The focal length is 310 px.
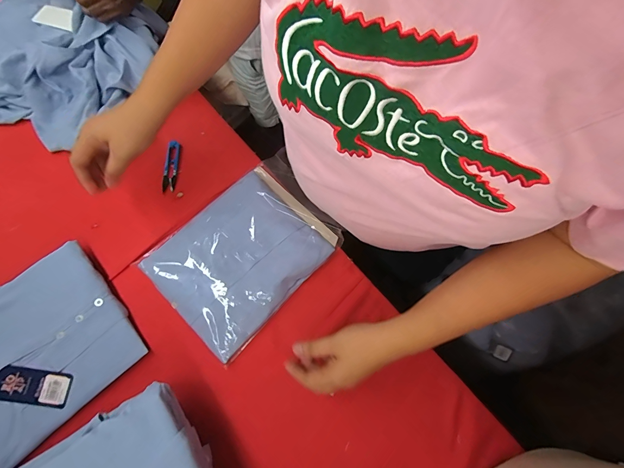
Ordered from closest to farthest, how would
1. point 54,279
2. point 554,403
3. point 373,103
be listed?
point 373,103
point 54,279
point 554,403

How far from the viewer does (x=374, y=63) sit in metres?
0.195

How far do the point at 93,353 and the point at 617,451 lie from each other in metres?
0.939

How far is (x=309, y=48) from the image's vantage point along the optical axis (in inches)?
8.47

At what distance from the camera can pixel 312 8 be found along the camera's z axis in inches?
7.82

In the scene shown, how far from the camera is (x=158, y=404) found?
0.350 m

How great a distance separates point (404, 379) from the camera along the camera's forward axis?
1.615 feet

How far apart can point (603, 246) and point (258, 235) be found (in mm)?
406

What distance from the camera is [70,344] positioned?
0.447 meters

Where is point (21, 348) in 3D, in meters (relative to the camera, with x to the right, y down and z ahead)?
(-0.406, 0.161, 0.439)

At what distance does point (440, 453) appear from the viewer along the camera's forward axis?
0.447m

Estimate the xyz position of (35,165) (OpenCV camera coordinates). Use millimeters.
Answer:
(-477, -119, 541)

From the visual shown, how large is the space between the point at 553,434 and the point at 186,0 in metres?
1.114

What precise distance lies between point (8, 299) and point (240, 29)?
0.500 metres

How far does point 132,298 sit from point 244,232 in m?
0.200

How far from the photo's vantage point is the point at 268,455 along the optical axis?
0.441 metres

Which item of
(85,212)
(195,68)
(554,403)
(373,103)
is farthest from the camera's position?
(554,403)

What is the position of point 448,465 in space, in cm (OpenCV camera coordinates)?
(19.4, 32.7, 44.3)

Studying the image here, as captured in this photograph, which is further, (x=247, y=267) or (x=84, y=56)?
(x=84, y=56)

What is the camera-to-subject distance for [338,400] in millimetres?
480

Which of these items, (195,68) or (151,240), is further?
(151,240)

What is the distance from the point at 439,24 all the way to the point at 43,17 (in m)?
0.773

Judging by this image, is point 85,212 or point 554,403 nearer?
point 85,212
